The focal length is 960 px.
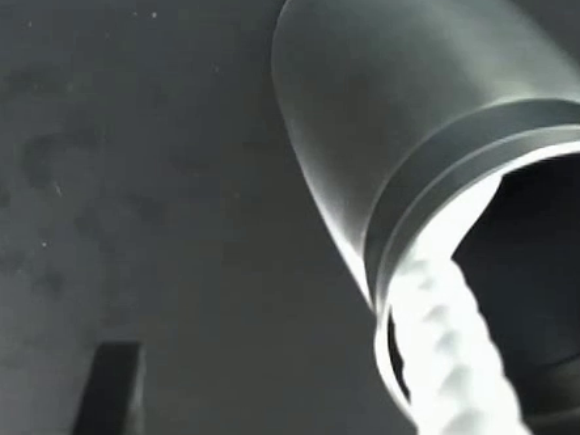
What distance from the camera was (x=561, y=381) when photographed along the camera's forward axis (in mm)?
249

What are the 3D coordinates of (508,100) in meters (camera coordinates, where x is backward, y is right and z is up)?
(-0.241, 0.053, 0.028)

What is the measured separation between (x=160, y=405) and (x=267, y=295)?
0.277 ft

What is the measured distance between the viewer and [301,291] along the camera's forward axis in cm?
47.6

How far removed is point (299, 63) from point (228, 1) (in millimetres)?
64

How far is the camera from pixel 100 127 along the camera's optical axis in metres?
0.43

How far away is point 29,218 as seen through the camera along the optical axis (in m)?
0.45

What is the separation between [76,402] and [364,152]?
283 mm

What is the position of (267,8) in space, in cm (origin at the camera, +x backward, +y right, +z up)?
(-41.8, -1.0, 8.9)

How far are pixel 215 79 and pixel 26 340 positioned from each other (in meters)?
0.16

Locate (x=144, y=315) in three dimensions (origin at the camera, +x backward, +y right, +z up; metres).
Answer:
(-0.472, -0.073, -0.049)

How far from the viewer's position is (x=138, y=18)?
414 mm

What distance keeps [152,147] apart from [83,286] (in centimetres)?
8.0

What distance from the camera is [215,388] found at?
49.4cm

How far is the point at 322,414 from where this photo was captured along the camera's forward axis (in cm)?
50.7

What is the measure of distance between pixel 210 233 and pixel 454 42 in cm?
20.2

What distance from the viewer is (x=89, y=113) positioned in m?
0.43

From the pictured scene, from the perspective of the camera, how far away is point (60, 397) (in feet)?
1.60
